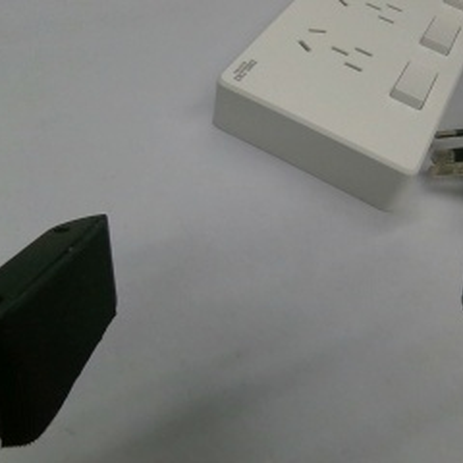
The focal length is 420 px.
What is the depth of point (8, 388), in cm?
6.3
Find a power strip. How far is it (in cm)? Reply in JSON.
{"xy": [334, 91], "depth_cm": 17.0}
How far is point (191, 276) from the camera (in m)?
0.147
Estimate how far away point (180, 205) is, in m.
0.162
